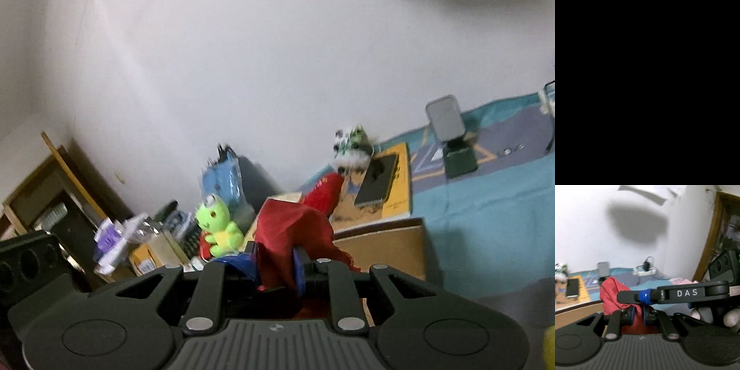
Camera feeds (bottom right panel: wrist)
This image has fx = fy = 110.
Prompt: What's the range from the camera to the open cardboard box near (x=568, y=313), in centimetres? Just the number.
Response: 23.9

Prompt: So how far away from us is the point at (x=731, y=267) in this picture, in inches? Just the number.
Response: 4.4

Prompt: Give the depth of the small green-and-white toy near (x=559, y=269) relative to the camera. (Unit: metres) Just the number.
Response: 0.426

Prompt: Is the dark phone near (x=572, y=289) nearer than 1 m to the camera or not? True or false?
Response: True.

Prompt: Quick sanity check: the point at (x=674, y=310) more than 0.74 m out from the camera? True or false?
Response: False.

